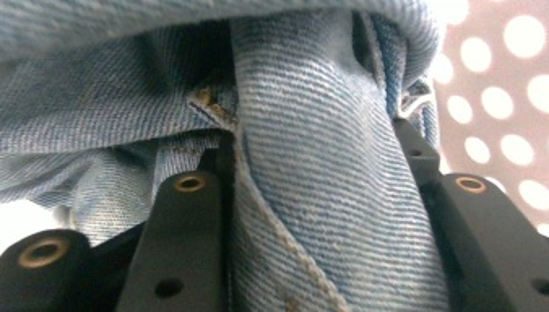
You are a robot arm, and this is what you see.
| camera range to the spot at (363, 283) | 6.4 cm |
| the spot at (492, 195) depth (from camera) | 7.3 cm |
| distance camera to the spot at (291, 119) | 6.8 cm |
